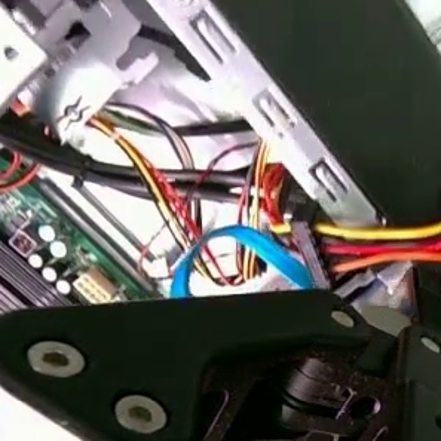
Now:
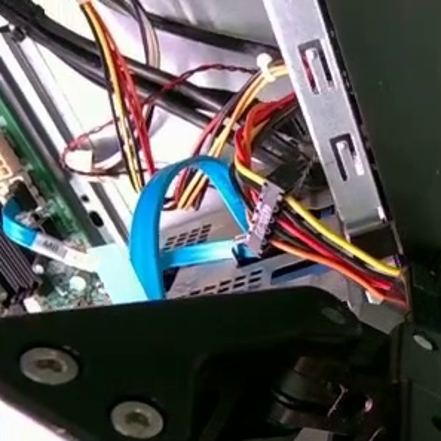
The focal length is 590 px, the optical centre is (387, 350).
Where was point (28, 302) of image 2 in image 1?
hidden
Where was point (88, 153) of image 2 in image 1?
[162, 260]
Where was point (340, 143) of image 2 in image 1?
[319, 170]
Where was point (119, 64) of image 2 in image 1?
[157, 176]
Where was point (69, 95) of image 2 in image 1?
[134, 218]
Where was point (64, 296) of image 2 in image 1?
hidden
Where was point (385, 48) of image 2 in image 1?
[322, 72]
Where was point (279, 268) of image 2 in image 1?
hidden
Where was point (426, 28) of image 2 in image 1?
[351, 40]
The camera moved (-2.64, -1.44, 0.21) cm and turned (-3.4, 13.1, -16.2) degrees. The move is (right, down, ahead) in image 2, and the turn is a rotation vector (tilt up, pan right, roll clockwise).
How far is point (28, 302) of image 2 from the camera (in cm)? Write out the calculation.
In image 1: hidden, so can't triangulate
Estimated depth ≈ 31.0 cm
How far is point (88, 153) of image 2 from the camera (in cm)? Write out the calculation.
In image 1: (162, 260)
Lens distortion: small
With the camera's turn undone = (162, 260) rotated by (3.4, -13.1, 16.2) degrees = (33, 123)
Shift in x = 33 - 88 = -55 px
Pixels from centre = 33 - 387 = -354 px
Depth = (focal length × move right - pixels from centre × move ahead) / shift = (590 × (-2.64) - (-354) × 0.21) / (-55) = (-1557.6 - (-74.34)) / (-55) = -1483.26 / (-55) = 27.0 cm
